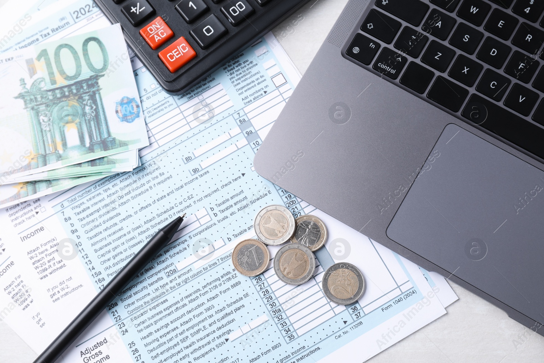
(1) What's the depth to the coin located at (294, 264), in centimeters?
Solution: It's 30.0 cm away.
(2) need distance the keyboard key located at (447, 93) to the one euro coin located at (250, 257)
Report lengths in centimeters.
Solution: Roughly 14.9 cm.
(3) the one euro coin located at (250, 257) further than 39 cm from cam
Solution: No
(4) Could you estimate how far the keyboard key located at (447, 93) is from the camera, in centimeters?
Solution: Approximately 28.2 cm.
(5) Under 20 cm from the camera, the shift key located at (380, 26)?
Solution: No
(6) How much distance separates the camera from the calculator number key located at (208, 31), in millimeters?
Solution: 300 mm or so.
